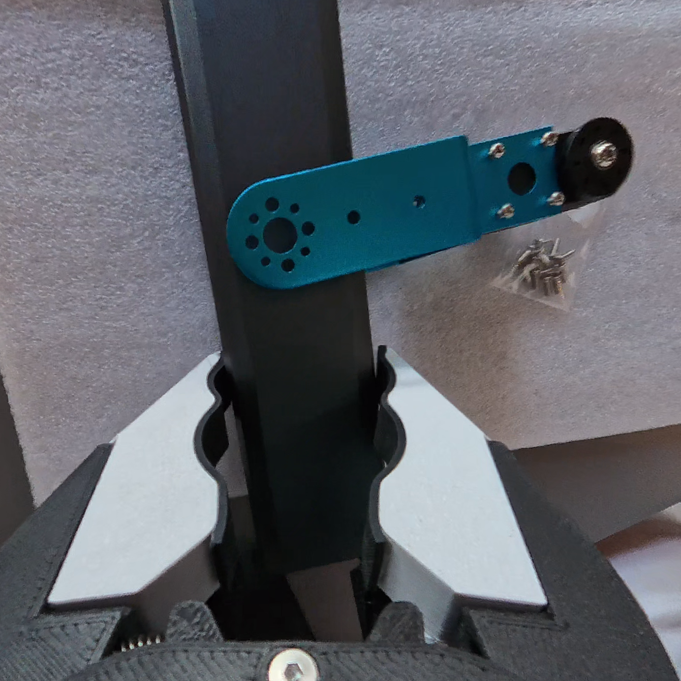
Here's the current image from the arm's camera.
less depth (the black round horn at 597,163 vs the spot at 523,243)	The black round horn at 597,163
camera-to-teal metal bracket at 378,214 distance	109 millimetres
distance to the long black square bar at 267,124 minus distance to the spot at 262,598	-44 millimetres
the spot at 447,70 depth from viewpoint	166 millimetres
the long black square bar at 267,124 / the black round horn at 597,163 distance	88 millimetres
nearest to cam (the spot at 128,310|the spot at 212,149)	The spot at 212,149
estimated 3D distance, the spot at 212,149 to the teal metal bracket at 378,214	44 millimetres
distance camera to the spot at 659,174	191 millimetres
